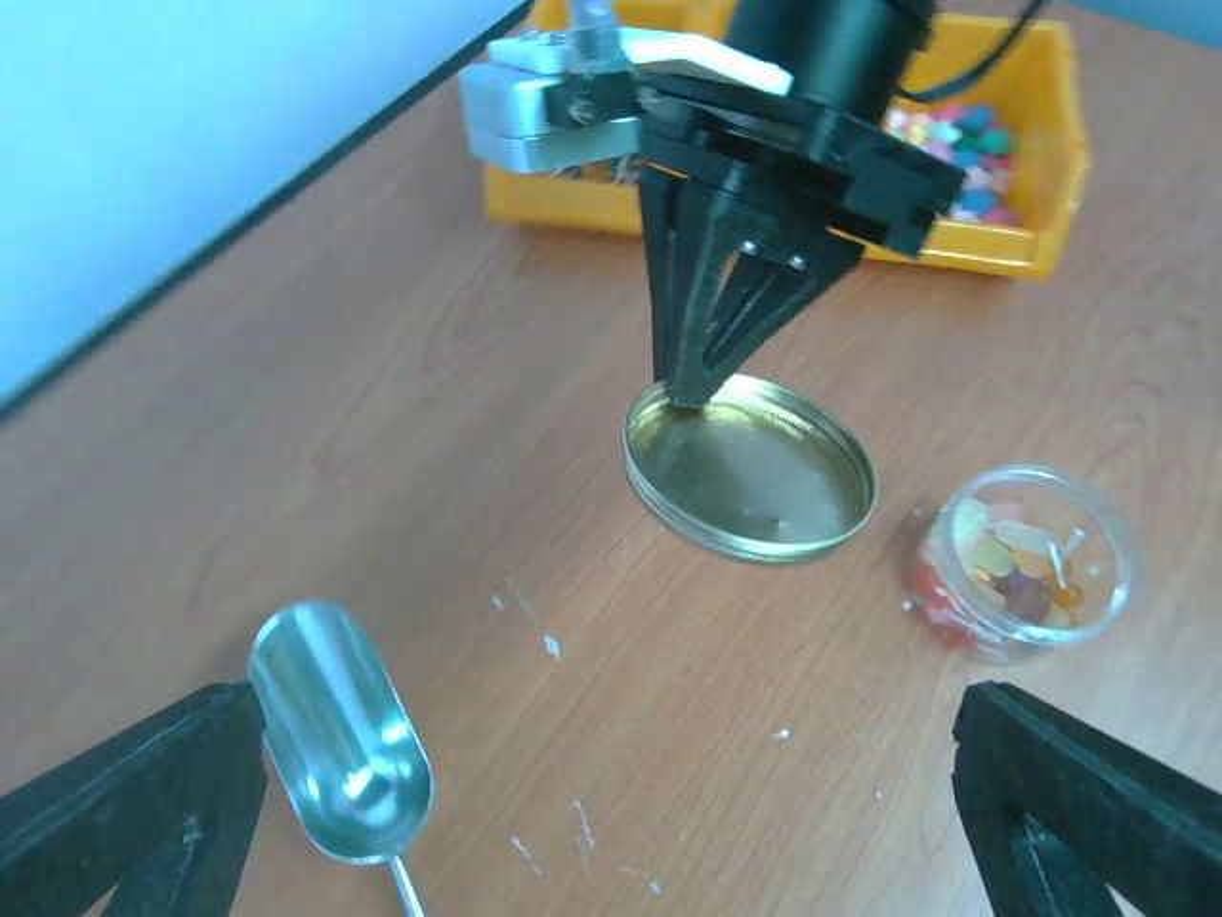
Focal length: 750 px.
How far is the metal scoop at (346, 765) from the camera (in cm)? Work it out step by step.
Real size ≈ 5.8 cm
Opposite edges: (287, 793), (415, 733)
Apparent size = √((415 − 287)² + (793 − 733)²) = 141 px
Distance = focal length × real size ÷ apparent size = 750 × 5.8 ÷ 141 = 30.9 cm
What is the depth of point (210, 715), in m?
0.08
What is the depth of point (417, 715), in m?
0.38
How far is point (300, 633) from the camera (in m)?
0.34
